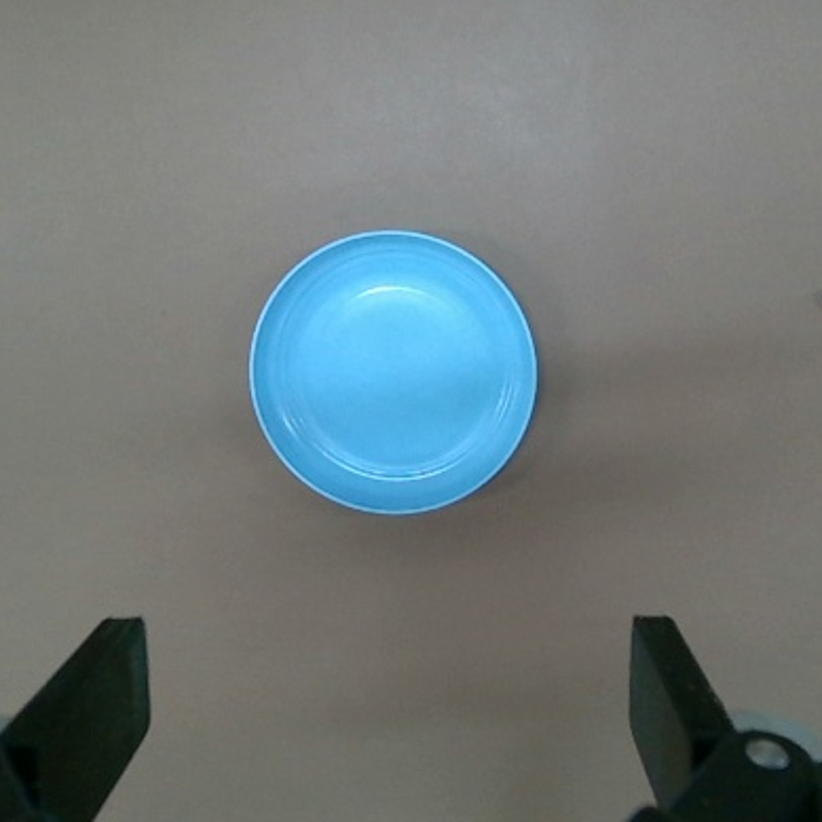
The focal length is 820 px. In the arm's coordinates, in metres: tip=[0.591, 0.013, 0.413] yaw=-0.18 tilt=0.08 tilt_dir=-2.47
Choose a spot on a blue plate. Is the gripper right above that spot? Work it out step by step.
Blue plate: at (391, 356)
Going straight down, the gripper lands at: (462, 323)
Offset right in the picture ≈ -0.050 m
Offset up in the picture ≈ -0.022 m
Picture right, in the arm's axes = (cos(yaw), sin(yaw)) = (cos(-0.18), sin(-0.18)) = (0.984, -0.179)
Picture up, in the arm's axes = (-sin(yaw), cos(yaw)) = (0.179, 0.984)
Move = offset right × picture right + offset up × picture up = -0.050 × (0.984, -0.179) + (-0.022) × (0.179, 0.984) = (-0.053, -0.013) m
New position = tip + move = (0.591, 0.013) + (-0.053, -0.013) = (0.538, 0.000) m
Distance to move = √((-0.053)² + (-0.013)²) = 0.055 m
Lined up (within 0.02 m)? 0.055 ≥ 0.02, so no
